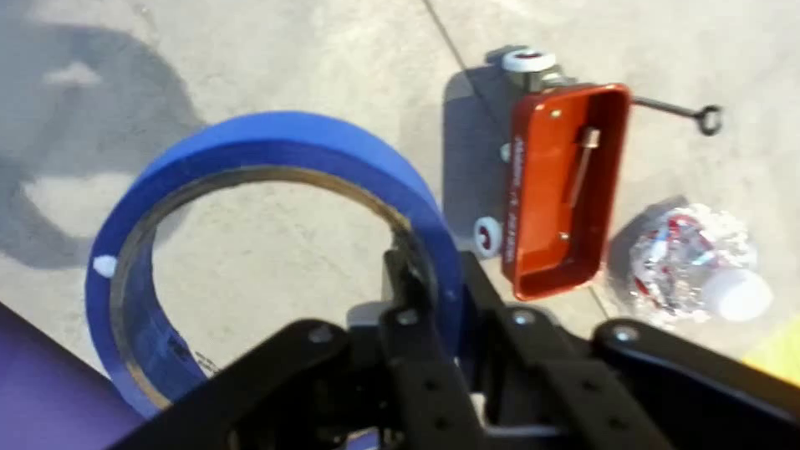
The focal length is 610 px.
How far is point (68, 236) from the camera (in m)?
0.26
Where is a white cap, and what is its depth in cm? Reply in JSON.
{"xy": [739, 295], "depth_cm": 31.4}
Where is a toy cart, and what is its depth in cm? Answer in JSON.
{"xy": [568, 190], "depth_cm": 29.3}
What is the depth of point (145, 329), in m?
0.17
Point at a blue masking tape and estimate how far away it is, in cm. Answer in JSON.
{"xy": [280, 128], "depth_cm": 14.0}
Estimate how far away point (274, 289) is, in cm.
30.2
